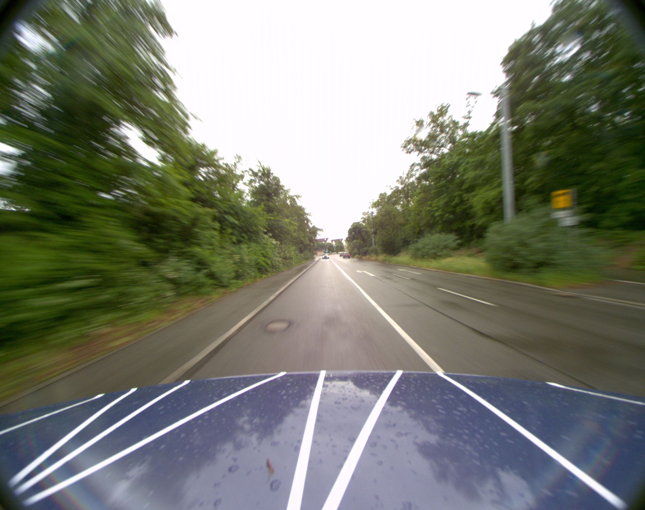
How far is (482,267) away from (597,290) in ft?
14.1

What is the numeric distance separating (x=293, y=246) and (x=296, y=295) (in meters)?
21.4

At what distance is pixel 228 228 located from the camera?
13.2 meters

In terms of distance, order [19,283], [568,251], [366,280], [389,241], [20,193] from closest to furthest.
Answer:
[19,283]
[20,193]
[568,251]
[366,280]
[389,241]

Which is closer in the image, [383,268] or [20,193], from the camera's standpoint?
[20,193]

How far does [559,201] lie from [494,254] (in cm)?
342

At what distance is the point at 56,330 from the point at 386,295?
7.68 m

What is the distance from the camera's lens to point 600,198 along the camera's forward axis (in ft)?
48.1

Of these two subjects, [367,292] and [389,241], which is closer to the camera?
[367,292]

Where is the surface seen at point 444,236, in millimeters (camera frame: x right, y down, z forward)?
(9085, -1569, 17092)

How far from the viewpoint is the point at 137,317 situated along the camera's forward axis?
511 cm

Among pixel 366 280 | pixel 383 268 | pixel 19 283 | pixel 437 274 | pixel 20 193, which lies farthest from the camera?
pixel 383 268

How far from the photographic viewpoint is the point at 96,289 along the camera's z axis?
4919mm

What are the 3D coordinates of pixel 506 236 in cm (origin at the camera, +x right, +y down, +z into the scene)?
(762, -86, 947)

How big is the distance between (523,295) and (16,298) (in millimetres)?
13343

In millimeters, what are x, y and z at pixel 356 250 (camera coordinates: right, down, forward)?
(8970, -1890, 61322)

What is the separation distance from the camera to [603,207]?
14.9m

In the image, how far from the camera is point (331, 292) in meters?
9.40

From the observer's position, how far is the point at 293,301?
8.06 meters

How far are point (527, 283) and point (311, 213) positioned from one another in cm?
3430

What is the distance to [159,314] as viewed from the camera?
551 centimetres

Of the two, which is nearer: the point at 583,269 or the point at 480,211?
the point at 583,269

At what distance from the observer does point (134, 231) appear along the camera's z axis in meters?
6.97
